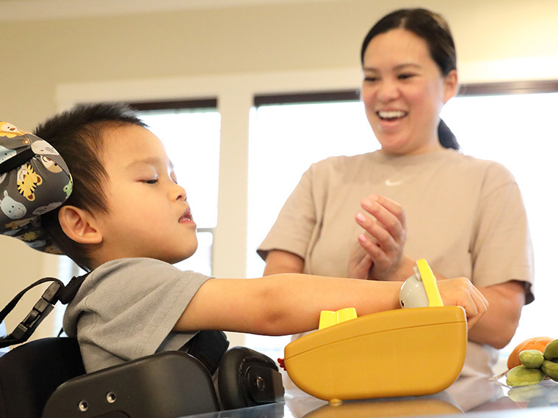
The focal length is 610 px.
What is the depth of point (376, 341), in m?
0.604
